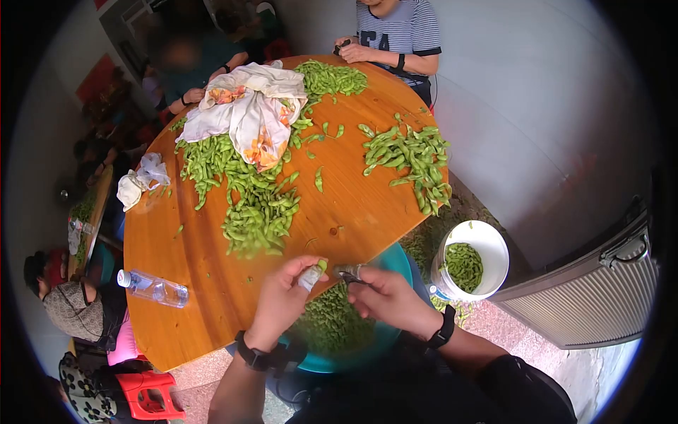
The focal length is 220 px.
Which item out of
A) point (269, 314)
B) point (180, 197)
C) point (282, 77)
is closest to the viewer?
point (269, 314)

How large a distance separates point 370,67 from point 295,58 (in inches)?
16.84

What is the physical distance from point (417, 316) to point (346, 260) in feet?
0.581

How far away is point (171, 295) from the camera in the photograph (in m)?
0.340

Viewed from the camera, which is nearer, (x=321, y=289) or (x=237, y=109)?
(x=321, y=289)

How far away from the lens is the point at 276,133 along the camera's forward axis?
47.4 cm

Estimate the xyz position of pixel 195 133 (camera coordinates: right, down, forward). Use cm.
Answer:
(-40.6, -22.6, 50.7)

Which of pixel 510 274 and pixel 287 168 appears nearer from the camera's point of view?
pixel 287 168

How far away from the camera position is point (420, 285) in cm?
57.5

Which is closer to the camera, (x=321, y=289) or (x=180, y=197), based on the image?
(x=321, y=289)

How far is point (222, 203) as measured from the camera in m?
0.497

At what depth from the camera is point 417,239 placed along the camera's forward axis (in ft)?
3.834

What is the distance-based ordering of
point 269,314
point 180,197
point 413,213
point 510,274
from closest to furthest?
1. point 269,314
2. point 413,213
3. point 180,197
4. point 510,274

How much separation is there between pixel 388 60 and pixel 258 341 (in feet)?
3.017

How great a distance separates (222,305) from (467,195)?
1489 millimetres

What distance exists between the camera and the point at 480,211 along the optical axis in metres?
1.216

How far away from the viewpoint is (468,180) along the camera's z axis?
112.7 cm

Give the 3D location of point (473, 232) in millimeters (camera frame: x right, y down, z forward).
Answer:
(599, 91, 803)

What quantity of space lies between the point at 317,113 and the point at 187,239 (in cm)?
49.9

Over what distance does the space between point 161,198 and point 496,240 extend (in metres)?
1.309

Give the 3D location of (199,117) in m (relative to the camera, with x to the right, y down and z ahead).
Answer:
(-0.382, -0.266, 0.486)

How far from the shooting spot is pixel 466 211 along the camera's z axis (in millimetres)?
1225

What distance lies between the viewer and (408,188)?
421 millimetres
